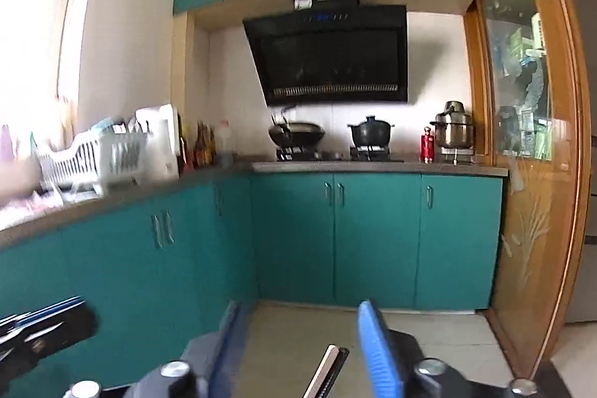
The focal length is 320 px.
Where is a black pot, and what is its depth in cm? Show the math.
Location: (371, 134)
Opposite edges: (351, 131), (390, 131)
Size in the image = 390 - 351 = 39 px
Actual size ~ 21.7 cm
Distance = focal length * actual size / size in the image = 320 * 21.7 / 39 = 178.1 cm
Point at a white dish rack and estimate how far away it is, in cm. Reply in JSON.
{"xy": [98, 159], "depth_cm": 77.0}
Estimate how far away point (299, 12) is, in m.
1.49
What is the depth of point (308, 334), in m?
1.52
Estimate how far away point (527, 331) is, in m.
1.02
